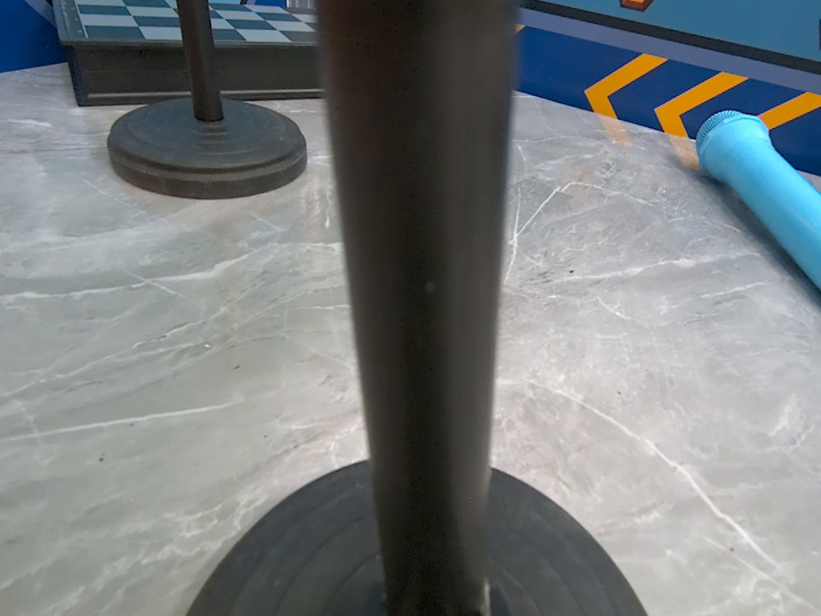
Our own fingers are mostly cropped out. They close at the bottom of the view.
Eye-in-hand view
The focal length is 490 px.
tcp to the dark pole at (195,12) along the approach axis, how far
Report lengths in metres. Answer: 0.249 m
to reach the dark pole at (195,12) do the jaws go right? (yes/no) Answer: no
